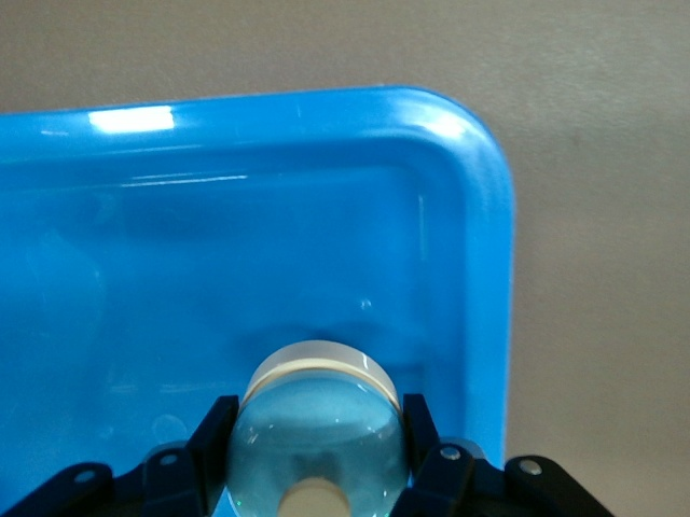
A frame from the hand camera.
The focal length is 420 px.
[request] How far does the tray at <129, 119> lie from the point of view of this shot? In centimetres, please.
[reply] 12.7 cm.
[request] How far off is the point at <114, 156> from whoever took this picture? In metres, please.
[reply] 0.134 m.
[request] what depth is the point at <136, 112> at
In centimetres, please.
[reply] 12.6 cm.
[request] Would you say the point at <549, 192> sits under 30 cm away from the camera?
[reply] Yep.
